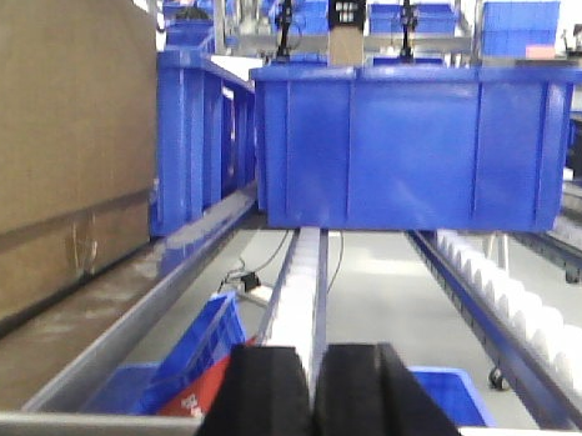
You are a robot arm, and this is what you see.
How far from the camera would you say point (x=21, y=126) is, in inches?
about 12.5 inches

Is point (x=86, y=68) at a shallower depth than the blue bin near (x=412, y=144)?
yep

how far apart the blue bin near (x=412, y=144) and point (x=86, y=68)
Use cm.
about 37.4 centimetres

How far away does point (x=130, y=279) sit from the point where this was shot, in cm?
about 36.9 centimetres

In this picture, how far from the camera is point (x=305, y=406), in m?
about 0.096 metres

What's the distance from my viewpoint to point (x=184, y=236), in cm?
about 47.6 centimetres

